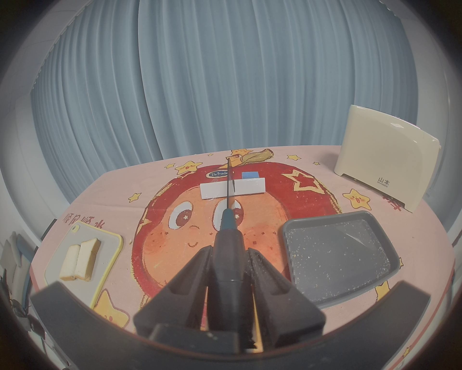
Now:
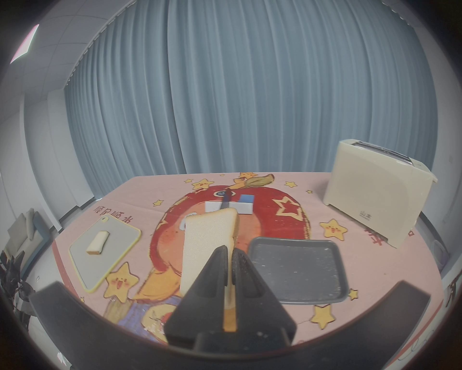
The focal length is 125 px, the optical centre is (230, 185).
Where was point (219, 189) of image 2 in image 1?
[211, 169]
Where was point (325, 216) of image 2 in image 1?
[344, 186]
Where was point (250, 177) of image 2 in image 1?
[245, 154]
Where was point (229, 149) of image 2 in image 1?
[210, 131]
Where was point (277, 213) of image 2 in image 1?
[294, 188]
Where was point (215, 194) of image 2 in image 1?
[208, 175]
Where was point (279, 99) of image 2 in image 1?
[263, 74]
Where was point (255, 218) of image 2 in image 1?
[271, 197]
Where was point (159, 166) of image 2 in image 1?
[133, 159]
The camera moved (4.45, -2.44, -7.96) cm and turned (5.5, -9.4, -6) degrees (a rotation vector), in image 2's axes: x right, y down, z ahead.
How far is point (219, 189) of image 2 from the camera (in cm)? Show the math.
Same point in image 1: (211, 169)
Lens distortion: small
Without the rotation = (211, 169) rotated by (-5.5, 9.4, 6) degrees = (233, 180)
Parallax in x = 233 - 219 = 14 px
Pixels from centre = 233 - 230 = 3 px
Depth = (focal length × move right - pixels from centre × move ahead) / parallax = (125 × 4.45 - 3 × (-7.96)) / 14 = (556.25 - (-23.88)) / 14 = 580.13 / 14 = 41.4 cm
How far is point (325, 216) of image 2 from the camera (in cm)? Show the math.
Same point in image 1: (344, 186)
Lens distortion: too large to triangulate
Estimated depth ≈ 24.0 cm
